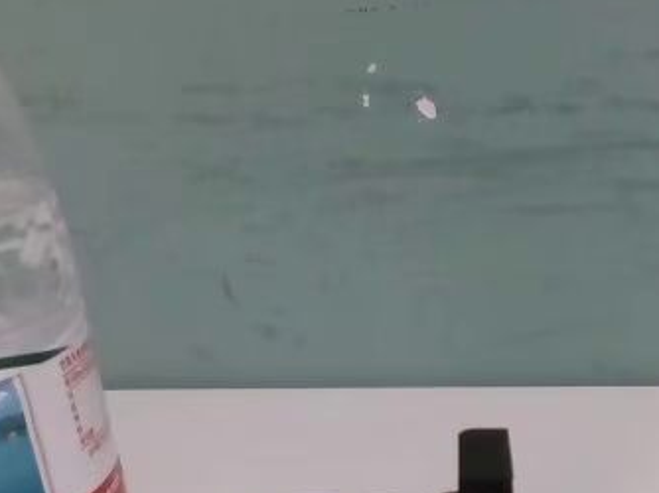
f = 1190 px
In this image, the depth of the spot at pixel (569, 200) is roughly 19.0 inches.
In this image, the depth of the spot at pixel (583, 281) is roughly 19.3 inches.
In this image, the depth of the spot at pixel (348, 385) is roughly 21.6 inches.
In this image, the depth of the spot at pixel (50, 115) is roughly 22.1 inches.
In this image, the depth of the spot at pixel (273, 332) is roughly 21.8 inches.
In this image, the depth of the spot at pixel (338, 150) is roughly 20.2 inches.
